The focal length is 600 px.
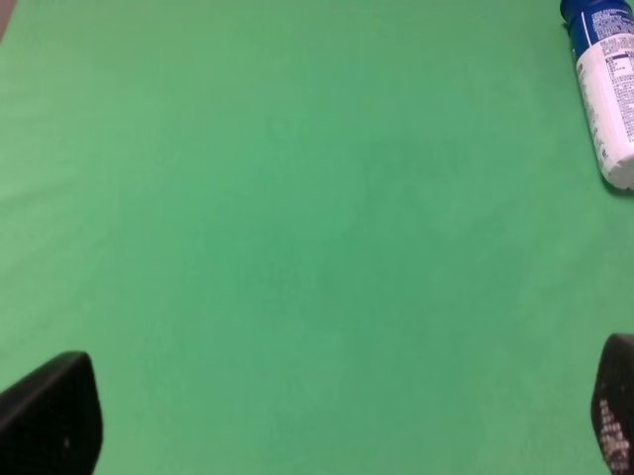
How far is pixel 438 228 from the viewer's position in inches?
15.80

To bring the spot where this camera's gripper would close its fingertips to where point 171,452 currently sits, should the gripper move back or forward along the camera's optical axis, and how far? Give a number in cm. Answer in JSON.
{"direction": "forward", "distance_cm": 19.8}

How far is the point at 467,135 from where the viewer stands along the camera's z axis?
1.452 ft

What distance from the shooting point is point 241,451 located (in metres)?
0.325

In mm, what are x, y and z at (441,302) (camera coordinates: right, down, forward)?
(74, 38, 374)

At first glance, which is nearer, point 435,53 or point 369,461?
point 369,461

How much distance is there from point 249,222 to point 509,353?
18.2 cm

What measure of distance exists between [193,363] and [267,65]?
0.242m

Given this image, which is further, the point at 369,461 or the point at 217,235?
the point at 217,235

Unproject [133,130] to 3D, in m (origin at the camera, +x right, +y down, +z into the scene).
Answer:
(-0.134, -0.079, 0.430)

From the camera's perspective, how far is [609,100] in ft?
1.356

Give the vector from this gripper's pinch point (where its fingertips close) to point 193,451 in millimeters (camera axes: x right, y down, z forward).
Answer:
(-72, 82, 200)

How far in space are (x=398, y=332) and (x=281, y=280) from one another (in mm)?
79

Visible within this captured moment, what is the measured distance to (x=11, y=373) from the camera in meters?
0.339

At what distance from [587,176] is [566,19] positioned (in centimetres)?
14.7

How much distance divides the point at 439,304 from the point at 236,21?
286 millimetres

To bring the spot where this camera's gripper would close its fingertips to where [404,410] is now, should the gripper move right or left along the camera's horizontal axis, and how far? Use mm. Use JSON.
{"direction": "right", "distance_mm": 43}

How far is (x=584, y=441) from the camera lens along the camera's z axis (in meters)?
0.101

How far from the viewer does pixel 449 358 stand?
35.6cm

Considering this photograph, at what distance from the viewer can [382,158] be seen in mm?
429

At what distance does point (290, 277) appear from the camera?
37.8 cm

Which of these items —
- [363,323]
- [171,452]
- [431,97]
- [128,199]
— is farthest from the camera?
[431,97]

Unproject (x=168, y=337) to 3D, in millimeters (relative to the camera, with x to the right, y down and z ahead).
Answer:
(-90, 57, 355)

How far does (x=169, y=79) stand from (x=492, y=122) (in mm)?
244

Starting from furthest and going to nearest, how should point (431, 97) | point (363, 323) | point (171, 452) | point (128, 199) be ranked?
point (431, 97) → point (128, 199) → point (363, 323) → point (171, 452)

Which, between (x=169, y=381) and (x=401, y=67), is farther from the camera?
(x=401, y=67)

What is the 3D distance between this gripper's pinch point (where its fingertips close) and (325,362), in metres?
0.231
